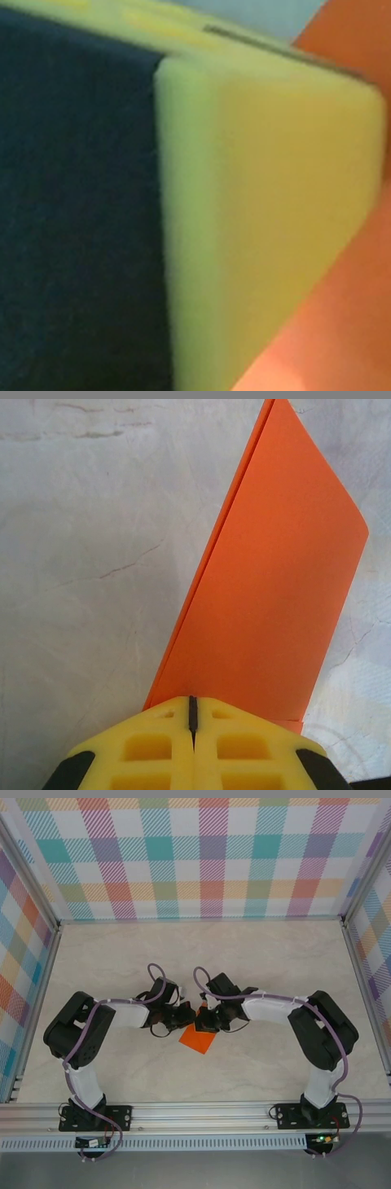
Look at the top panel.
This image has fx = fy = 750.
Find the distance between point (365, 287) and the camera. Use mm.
Depth: 100mm.

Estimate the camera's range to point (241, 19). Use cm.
Around 10.2cm.

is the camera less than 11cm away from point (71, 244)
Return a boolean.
True

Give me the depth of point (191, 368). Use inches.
About 2.7in from the camera.

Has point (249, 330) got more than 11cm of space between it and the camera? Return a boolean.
False

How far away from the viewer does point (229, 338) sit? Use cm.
That's 6.8cm.

